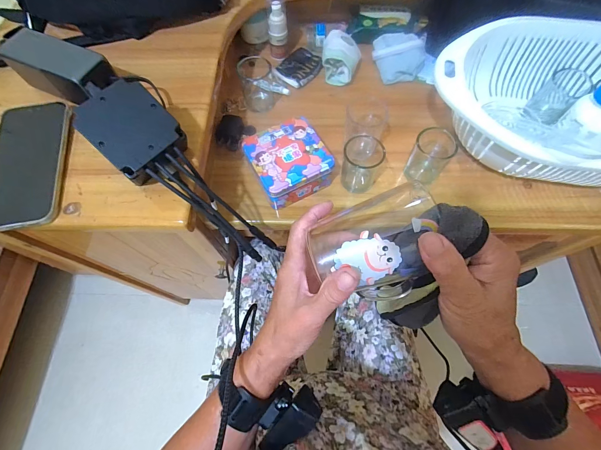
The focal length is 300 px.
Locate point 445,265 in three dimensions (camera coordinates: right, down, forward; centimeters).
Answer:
(10.7, 3.0, 21.7)

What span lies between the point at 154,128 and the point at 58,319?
108.1cm

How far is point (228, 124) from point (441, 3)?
398 mm

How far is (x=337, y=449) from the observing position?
0.301m

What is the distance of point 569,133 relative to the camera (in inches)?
15.03

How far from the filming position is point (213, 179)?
0.444 metres

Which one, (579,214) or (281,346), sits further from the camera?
(579,214)

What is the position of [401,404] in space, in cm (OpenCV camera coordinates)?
(14.3, 25.5, 41.8)

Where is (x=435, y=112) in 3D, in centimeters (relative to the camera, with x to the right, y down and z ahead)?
(22.0, -18.3, 48.1)

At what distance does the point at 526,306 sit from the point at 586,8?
40.25 inches

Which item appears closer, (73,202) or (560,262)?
(73,202)

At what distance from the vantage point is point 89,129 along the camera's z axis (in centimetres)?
27.8

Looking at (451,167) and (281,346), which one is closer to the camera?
(281,346)

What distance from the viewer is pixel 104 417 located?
96.8 cm

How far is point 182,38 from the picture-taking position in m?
0.433

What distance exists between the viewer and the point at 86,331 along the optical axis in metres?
1.027

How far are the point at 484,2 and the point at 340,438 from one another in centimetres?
63.3

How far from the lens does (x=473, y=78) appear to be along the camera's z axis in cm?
46.2

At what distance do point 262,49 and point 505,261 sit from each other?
21.78 inches

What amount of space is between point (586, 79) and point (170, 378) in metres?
1.303

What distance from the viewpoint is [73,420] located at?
0.936m

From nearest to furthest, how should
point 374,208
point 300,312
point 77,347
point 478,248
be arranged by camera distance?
point 478,248
point 300,312
point 374,208
point 77,347

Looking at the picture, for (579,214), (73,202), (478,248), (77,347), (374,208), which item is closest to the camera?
(478,248)
